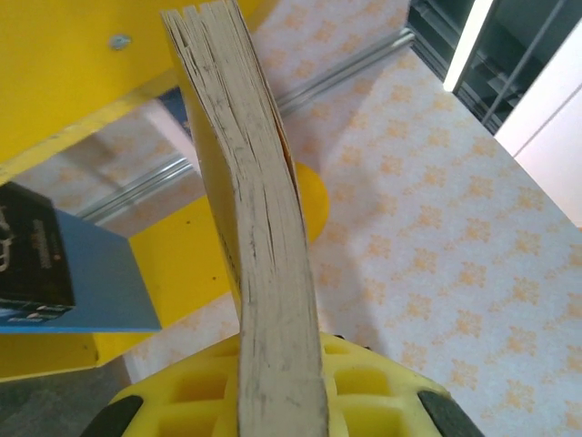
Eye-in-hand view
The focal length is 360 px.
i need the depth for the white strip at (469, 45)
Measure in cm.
212.7
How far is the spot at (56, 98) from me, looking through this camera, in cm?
19.9
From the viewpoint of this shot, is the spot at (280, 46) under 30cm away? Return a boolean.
False
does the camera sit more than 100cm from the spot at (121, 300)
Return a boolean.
False
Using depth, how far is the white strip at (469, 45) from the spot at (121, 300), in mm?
2376
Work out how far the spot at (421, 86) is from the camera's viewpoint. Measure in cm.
84.4
